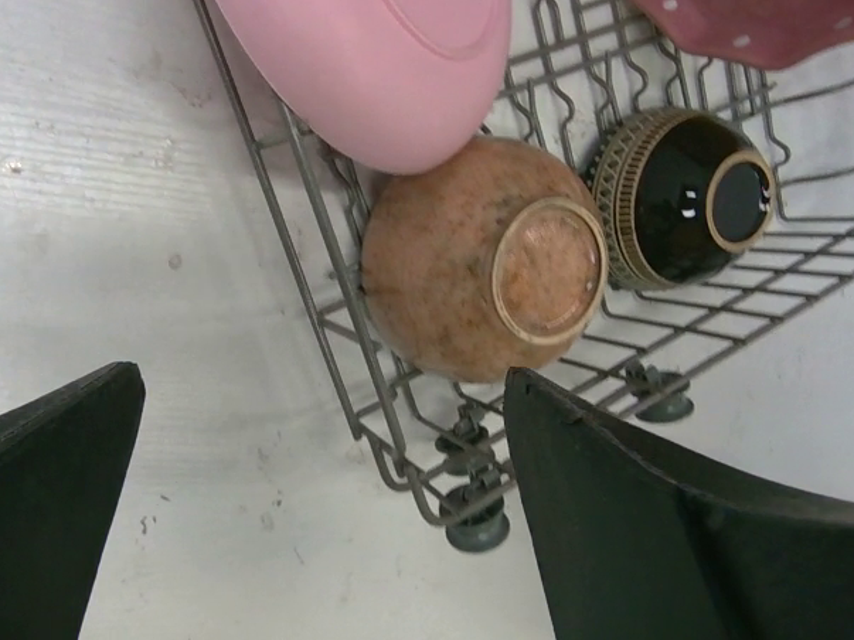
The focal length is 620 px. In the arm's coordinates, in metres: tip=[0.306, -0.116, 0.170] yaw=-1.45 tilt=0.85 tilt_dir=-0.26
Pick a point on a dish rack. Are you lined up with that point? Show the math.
Dish rack: pixel (598, 70)
Where the gripper would land, going straight down: (204, 307)
Error right in the picture ≈ 0.233 m
Error up in the picture ≈ 0.134 m
Picture right, in the arm's axes = (cos(yaw), sin(yaw)) = (cos(-1.45), sin(-1.45)) = (0.121, -0.993)
Picture up, in the arm's axes = (-sin(yaw), cos(yaw)) = (0.993, 0.121)
Move = error right · picture right + error up · picture up = 0.233 · (0.121, -0.993) + 0.134 · (0.993, 0.121) = (0.161, -0.215) m
New position = tip + move = (0.306, -0.116) + (0.161, -0.215) = (0.467, -0.331) m
Distance to move = √(0.161² + (-0.215)²) = 0.269 m
Lined up (within 0.02 m)? 0.269 ≥ 0.02, so no
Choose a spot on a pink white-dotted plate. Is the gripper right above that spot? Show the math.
Pink white-dotted plate: pixel (756, 13)
Where the gripper would land, going straight down: (204, 307)
Error right in the picture ≈ 0.262 m
Error up in the picture ≈ 0.147 m
Picture right, in the arm's axes = (cos(yaw), sin(yaw)) = (cos(-1.45), sin(-1.45)) = (0.121, -0.993)
Picture up, in the arm's axes = (-sin(yaw), cos(yaw)) = (0.993, 0.121)
Move = error right · picture right + error up · picture up = 0.262 · (0.121, -0.993) + 0.147 · (0.993, 0.121) = (0.178, -0.242) m
New position = tip + move = (0.306, -0.116) + (0.178, -0.242) = (0.484, -0.358) m
Distance to move = √(0.178² + (-0.242)²) = 0.300 m
Lined up (within 0.02 m)? 0.300 ≥ 0.02, so no
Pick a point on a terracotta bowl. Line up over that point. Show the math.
Terracotta bowl: pixel (485, 254)
Where the gripper would land, going straight down: (204, 307)
Error right in the picture ≈ 0.106 m
Error up in the picture ≈ 0.027 m
Picture right, in the arm's axes = (cos(yaw), sin(yaw)) = (cos(-1.45), sin(-1.45)) = (0.121, -0.993)
Picture up, in the arm's axes = (-sin(yaw), cos(yaw)) = (0.993, 0.121)
Move = error right · picture right + error up · picture up = 0.106 · (0.121, -0.993) + 0.027 · (0.993, 0.121) = (0.040, -0.102) m
New position = tip + move = (0.306, -0.116) + (0.040, -0.102) = (0.346, -0.218) m
Distance to move = √(0.040² + (-0.102)²) = 0.110 m
Lined up already (within 0.02 m)? 0.110 ≥ 0.02, so no
